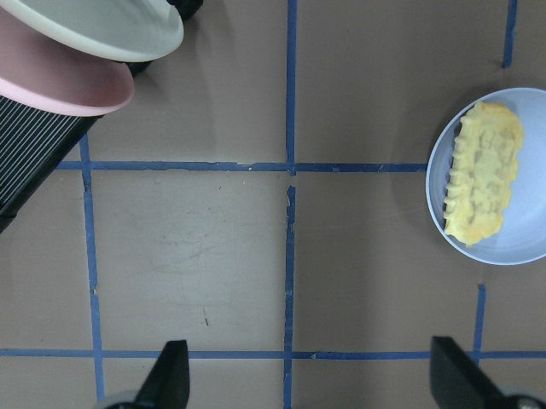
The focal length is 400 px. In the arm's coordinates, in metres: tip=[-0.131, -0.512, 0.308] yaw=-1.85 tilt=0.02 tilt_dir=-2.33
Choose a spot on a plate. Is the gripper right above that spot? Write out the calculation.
Plate: at (520, 240)
Spot straight below the gripper: (283, 221)
Error right in the image ≈ 0.283 m
Error up in the image ≈ -0.026 m
Image right, in the arm's axes = (cos(yaw), sin(yaw)) = (cos(-1.85), sin(-1.85)) = (-0.276, -0.961)
Image up, in the arm's axes = (-sin(yaw), cos(yaw)) = (0.961, -0.276)
Move = error right × image right + error up × image up = 0.283 × (-0.276, -0.961) + (-0.026) × (0.961, -0.276) = (-0.103, -0.265) m
Target = tip + move = (-0.131, -0.512) + (-0.103, -0.265) = (-0.234, -0.777) m
Length of the move = √((-0.103)² + (-0.265)²) = 0.284 m
Lined up (within 0.02 m)? 0.284 ≥ 0.02, so no
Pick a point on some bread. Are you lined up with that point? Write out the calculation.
Bread: at (490, 140)
Spot straight below the gripper: (283, 221)
Error right in the image ≈ 0.215 m
Error up in the image ≈ 0.092 m
Image right, in the arm's axes = (cos(yaw), sin(yaw)) = (cos(-1.85), sin(-1.85)) = (-0.276, -0.961)
Image up, in the arm's axes = (-sin(yaw), cos(yaw)) = (0.961, -0.276)
Move = error right × image right + error up × image up = 0.215 × (-0.276, -0.961) + 0.092 × (0.961, -0.276) = (0.029, -0.232) m
Target = tip + move = (-0.131, -0.512) + (0.029, -0.232) = (-0.102, -0.744) m
Length of the move = √(0.029² + (-0.232)²) = 0.234 m
Lined up (within 0.02 m)? 0.234 ≥ 0.02, so no
